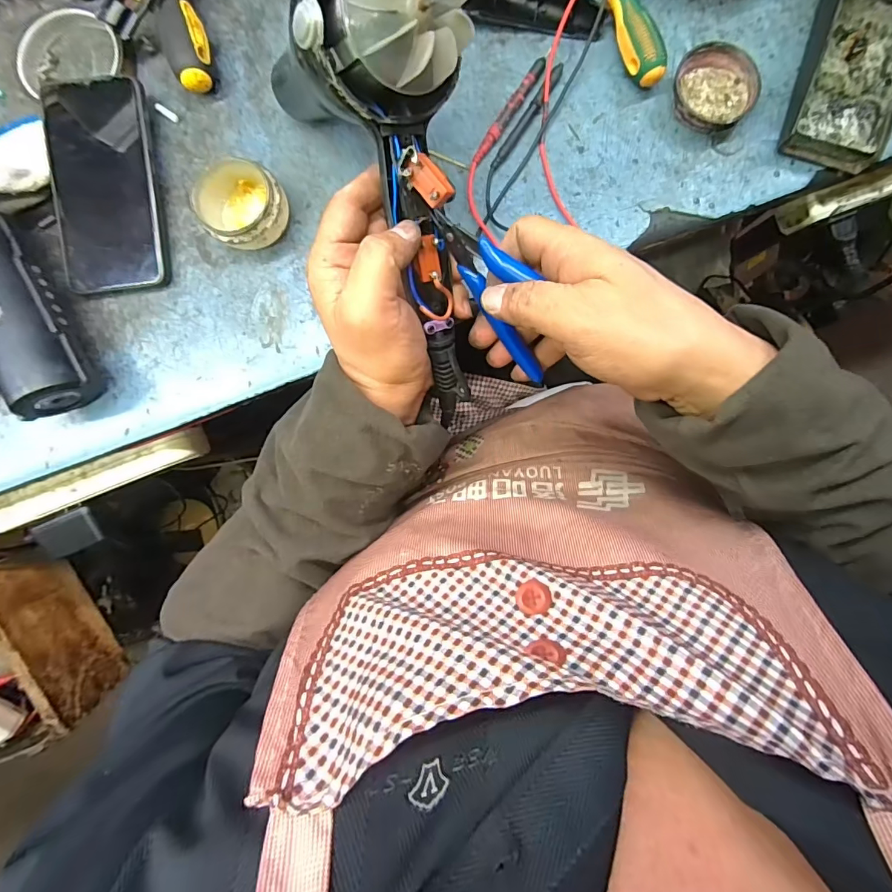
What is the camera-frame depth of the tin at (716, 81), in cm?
35.6
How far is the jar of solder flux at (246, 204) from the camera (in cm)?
35.3
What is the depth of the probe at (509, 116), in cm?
36.5
